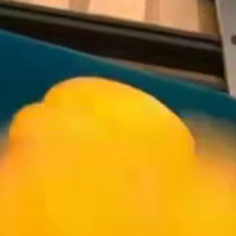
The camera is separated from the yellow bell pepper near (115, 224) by 9.2 centimetres.
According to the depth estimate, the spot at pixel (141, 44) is 33.8 centimetres from the camera.
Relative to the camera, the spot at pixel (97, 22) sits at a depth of 34.3 centimetres.
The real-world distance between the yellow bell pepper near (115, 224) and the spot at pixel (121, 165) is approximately 1.6 centimetres.
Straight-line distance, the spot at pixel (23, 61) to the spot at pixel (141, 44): 12.6 centimetres.
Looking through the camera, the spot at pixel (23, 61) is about 22.9 centimetres away.
